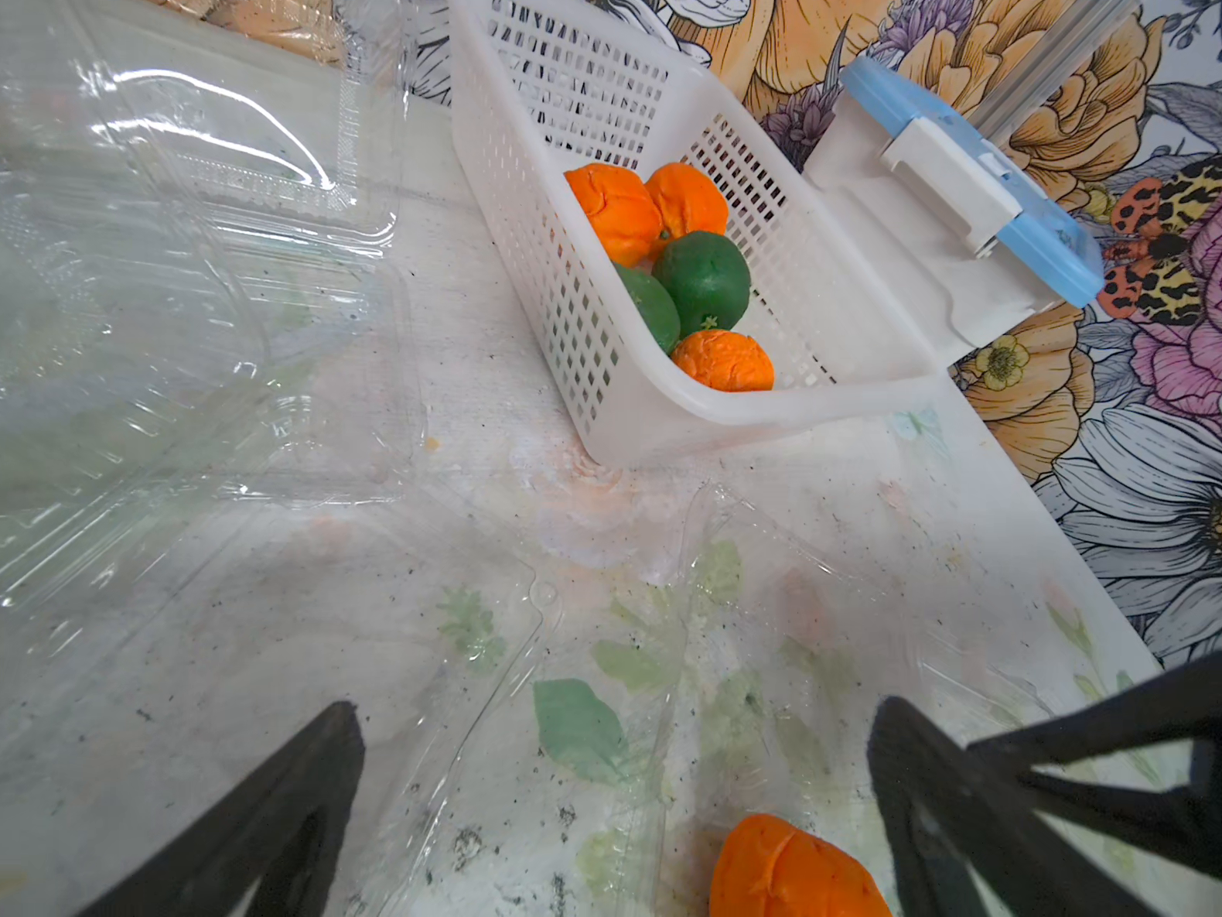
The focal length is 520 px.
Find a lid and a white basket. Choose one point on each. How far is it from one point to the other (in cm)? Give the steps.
Lid: at (977, 179), depth: about 35.8 cm
White basket: at (570, 93), depth: about 39.3 cm
Offset in the image plane: about 29.4 cm
Depth offset = 39.3 - 35.8 = 3.5 cm
Distance = sqrt(offset in the image plane^2 + depth offset^2) = sqrt(29.4^2 + 3.5^2) = 29.6 cm
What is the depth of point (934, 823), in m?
0.080
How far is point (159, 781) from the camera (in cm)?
14.4
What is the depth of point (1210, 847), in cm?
15.5
